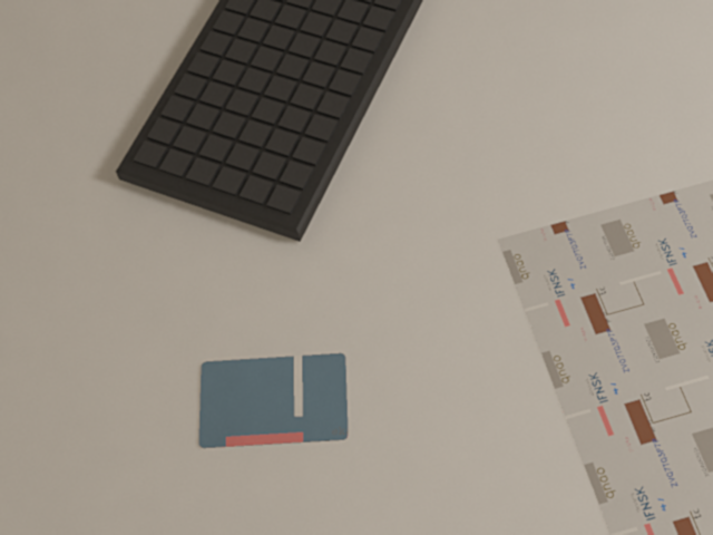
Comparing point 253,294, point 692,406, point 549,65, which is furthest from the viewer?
point 549,65

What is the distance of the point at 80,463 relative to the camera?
67.4 cm

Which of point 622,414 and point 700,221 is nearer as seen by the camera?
point 622,414

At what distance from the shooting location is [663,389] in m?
0.668

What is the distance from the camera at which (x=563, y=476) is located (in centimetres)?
64.9

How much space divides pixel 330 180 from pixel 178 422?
0.595ft

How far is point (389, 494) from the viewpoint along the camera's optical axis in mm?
652

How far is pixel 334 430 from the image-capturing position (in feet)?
2.200

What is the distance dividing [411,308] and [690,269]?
168 mm

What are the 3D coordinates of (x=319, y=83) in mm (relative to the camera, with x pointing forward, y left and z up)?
(769, 24, 120)

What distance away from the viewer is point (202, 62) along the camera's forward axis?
78.4 centimetres

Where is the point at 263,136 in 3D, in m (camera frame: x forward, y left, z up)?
(0.752, 0.059, 0.084)

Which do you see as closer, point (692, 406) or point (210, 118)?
point (692, 406)

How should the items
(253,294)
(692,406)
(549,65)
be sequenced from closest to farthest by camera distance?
(692,406), (253,294), (549,65)

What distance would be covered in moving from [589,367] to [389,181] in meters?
0.175

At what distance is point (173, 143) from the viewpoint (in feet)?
2.487

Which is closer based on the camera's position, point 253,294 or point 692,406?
point 692,406

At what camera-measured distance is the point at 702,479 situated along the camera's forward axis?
0.642 m

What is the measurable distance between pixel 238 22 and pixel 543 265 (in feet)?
0.879

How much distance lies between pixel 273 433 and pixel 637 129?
303 millimetres

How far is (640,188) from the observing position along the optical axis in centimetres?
73.2

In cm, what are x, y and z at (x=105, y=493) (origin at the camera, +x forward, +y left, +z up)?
(66.4, 14.2, -12.7)

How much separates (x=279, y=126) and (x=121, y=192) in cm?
11.0
